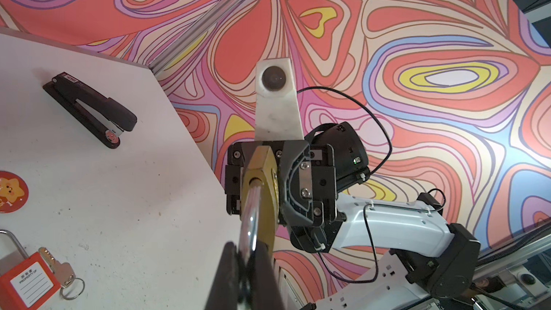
Input: If the two objects were slid sideways until they lined up along the camera's line of sight, which would block the other from view, the key at pixel (63, 270) or the black stapler?
[A] the key
[B] the black stapler
Output: A
Input: Suppose the black stapler and the red badge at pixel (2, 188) were aligned directly in front of the lens, one behind the other. Which would hide the other, the black stapler or the red badge?
[A] the red badge
[B] the black stapler
Output: A
